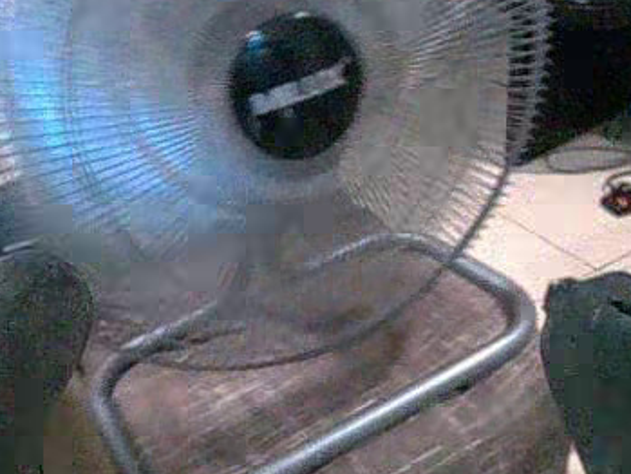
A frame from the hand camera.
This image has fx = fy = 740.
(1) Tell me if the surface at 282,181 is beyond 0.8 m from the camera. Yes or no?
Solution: No
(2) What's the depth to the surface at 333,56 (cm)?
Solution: About 46.5 cm.
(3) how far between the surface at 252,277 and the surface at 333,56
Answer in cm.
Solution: ~16.7 cm
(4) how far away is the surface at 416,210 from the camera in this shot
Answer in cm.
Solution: The surface at 416,210 sits about 56.7 cm away.
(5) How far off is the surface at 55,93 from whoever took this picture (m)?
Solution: The camera is 0.416 m from the surface at 55,93.
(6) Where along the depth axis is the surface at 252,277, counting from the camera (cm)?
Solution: It's roughly 53.1 cm from the lens.
